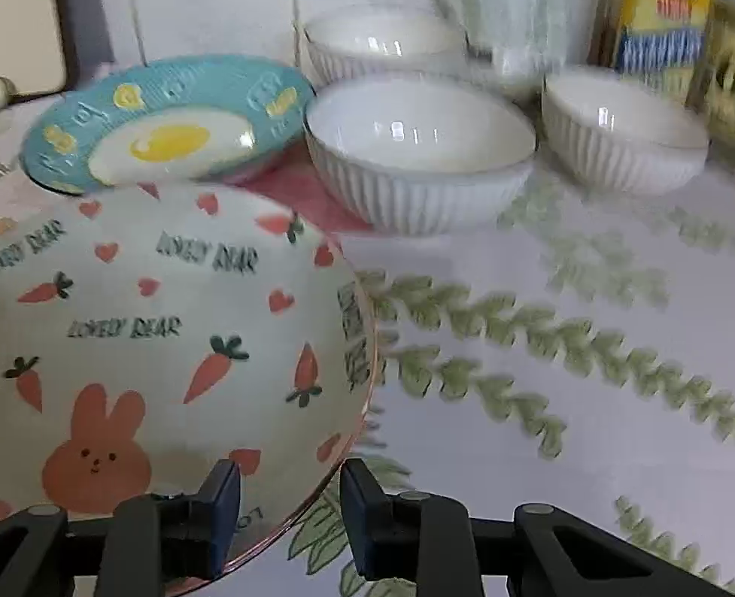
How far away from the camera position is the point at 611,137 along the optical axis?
0.291 m

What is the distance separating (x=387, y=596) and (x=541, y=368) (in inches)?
4.90

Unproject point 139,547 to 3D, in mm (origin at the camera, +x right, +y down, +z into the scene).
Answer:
(-32, 36, 70)

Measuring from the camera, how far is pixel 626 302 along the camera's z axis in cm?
28.3

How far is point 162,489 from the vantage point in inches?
7.05

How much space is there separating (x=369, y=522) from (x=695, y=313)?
0.882 ft

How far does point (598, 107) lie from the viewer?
365mm

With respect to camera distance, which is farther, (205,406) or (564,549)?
(205,406)

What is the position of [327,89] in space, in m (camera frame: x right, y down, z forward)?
(-0.020, -0.117, 0.300)

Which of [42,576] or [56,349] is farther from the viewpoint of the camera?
[56,349]

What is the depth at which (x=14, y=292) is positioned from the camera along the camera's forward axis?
8.94 inches

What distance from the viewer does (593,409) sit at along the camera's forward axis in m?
0.233

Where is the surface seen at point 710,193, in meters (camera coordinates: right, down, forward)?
(0.272, -0.087, 0.378)

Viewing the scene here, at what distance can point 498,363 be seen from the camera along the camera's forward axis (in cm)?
24.8

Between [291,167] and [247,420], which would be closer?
[247,420]

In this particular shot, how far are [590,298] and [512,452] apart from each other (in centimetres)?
11.0

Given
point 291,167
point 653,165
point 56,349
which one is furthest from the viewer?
point 291,167

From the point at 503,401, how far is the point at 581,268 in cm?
10.8

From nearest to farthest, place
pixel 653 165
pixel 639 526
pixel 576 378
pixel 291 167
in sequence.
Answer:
1. pixel 639 526
2. pixel 576 378
3. pixel 653 165
4. pixel 291 167

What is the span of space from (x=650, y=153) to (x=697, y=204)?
0.378 feet

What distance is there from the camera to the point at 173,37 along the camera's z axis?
0.461 metres

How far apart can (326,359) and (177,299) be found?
83 mm

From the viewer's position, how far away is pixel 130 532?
7.4 cm
